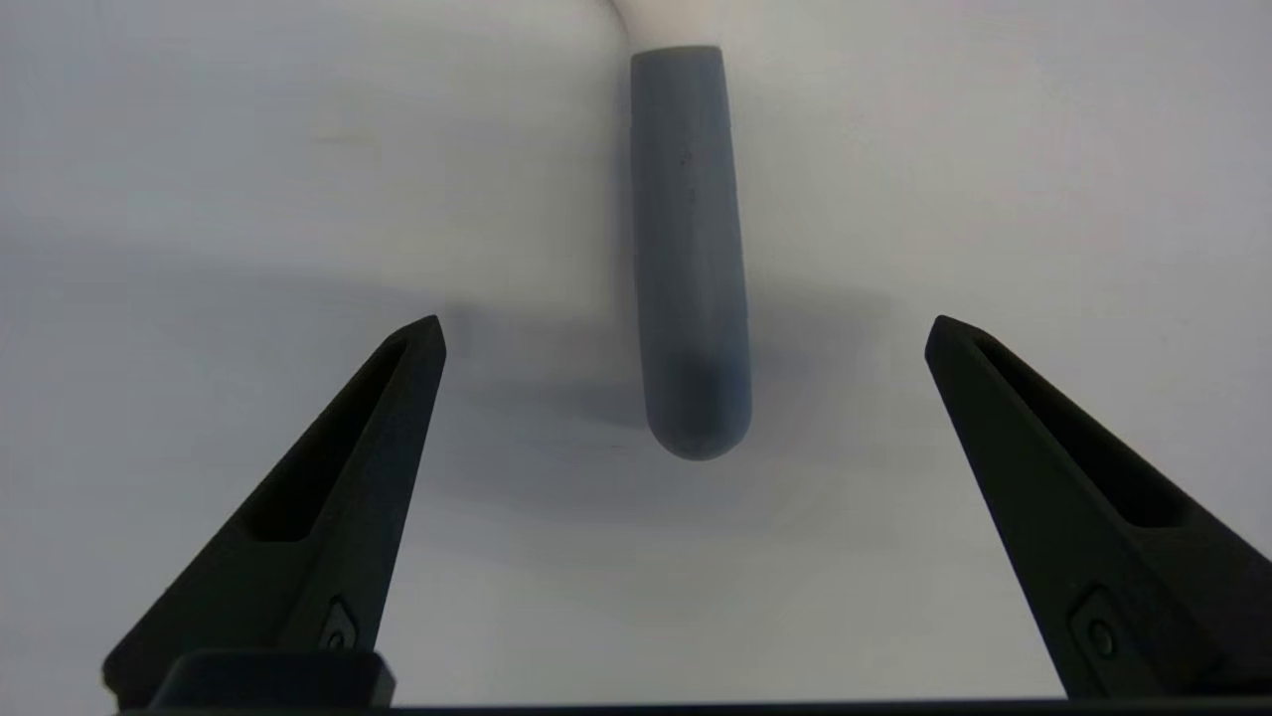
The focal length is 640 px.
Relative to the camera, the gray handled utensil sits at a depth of 132 mm.
